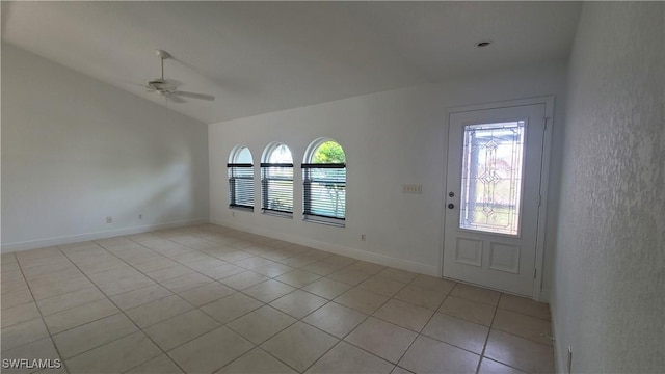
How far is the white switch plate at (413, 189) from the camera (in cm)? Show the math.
Endpoints: (402, 189), (422, 189)
Physical size ≈ 27.2 cm
Apparent size = 422 − 402 = 20 px
Focal length ≈ 280 px
Distance from the camera = focal length × physical size ÷ apparent size = 280 × 27.2 ÷ 20 = 380.8 cm
